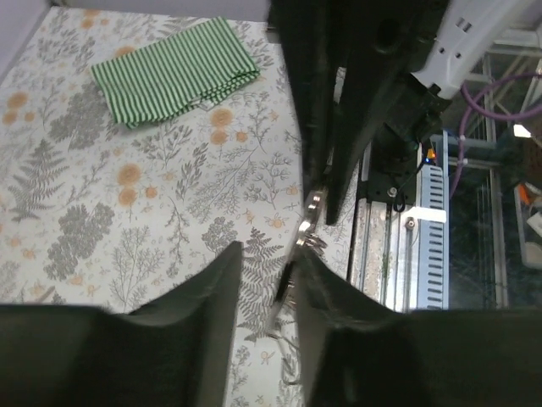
Camera distance of the folded green striped cloth at <174, 72> (inches)? Return JSON. -> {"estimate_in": 23.8}
Camera distance of the point at <86, 28> (inches)? Return JSON. -> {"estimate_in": 27.2}
Camera distance of the point at <202, 201> (inches)? Return JSON. -> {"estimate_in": 20.2}
Camera distance of the point at <59, 135> (inches)? Return JSON. -> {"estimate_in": 22.9}
Camera distance of the point at <472, 294> (inches)? Return JSON. -> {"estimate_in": 17.0}
Camera distance of the point at <65, 128> (inches)? Return JSON. -> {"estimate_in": 23.1}
